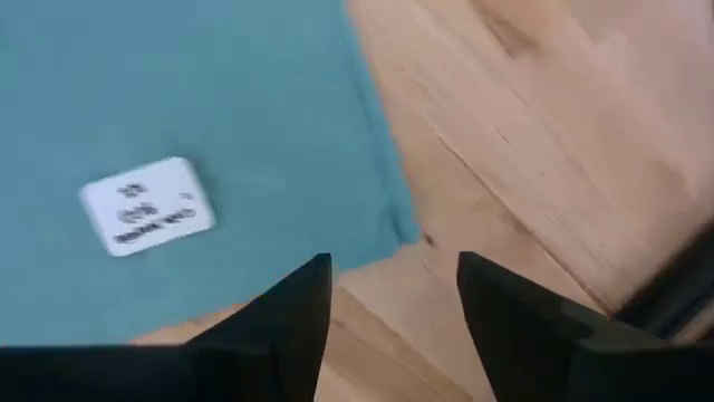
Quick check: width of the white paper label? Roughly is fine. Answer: 4 centimeters.
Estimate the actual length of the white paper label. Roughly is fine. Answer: 5 centimeters.
